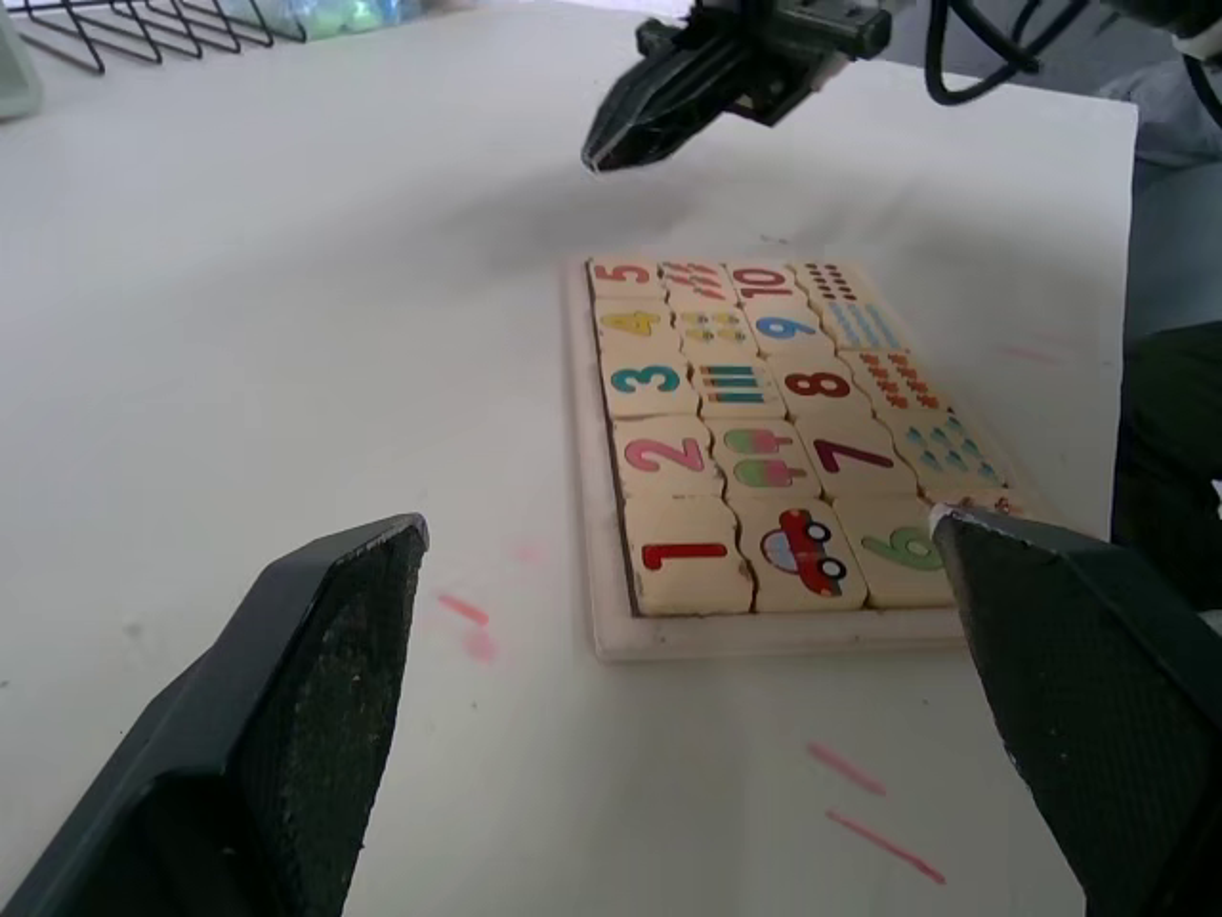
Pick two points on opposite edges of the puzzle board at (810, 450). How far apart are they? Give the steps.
True size ≈ 12.8 cm
Edges: (578, 460), (993, 443)
Apparent size = √((993 - 578)² + (460 - 443)²) = 415 px
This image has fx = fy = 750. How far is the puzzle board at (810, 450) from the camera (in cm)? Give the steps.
Distance = focal length · true size / apparent size = 750 · 12.8 / 415 = 23.1 cm
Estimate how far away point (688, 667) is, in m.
0.164
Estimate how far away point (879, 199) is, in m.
0.396
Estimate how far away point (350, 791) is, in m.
0.075
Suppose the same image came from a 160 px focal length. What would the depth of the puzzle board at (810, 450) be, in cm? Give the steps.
Distance = focal length · true size / apparent size = 160 · 12.8 / 415 = 4.9 cm
